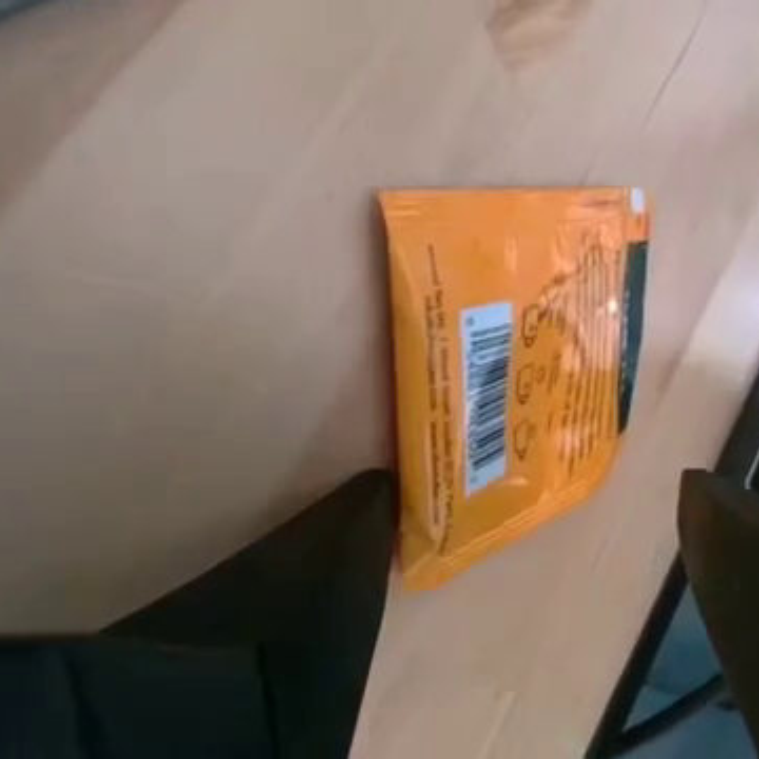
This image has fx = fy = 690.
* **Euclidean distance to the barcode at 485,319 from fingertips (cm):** 3
